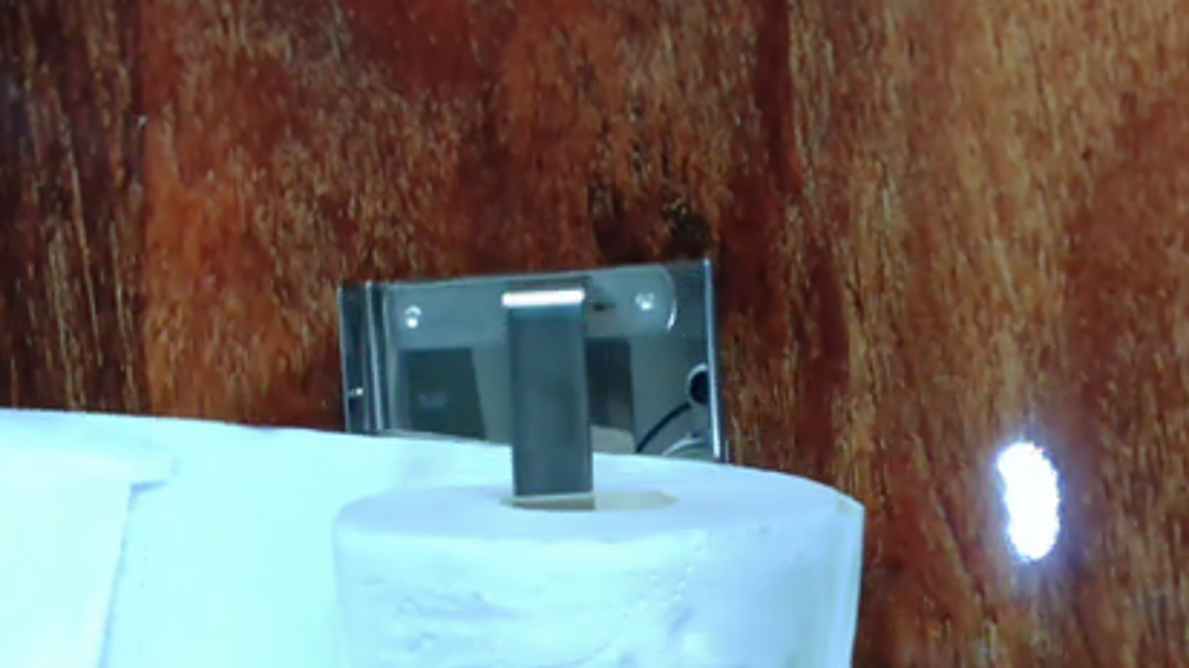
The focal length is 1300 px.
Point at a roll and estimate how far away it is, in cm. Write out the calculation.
Position in the image: (577, 637)
Endpoints: (345, 626), (854, 613)
Apparent span = sqrt((854 - 345)**2 + (626 - 613)**2) = 509 px
Real span ~ 9.3 cm
Depth = focal length * real span / apparent span = 1300 * 9.3 / 509 = 23.8 cm
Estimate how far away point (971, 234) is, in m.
0.362
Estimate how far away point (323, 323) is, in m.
0.367
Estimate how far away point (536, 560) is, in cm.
21.9
